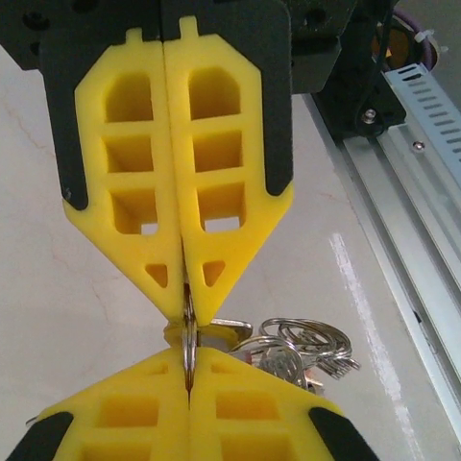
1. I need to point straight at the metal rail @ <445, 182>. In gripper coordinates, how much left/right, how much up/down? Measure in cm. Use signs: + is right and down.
21.6, 2.9
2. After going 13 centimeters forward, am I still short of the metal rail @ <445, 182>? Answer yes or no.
yes
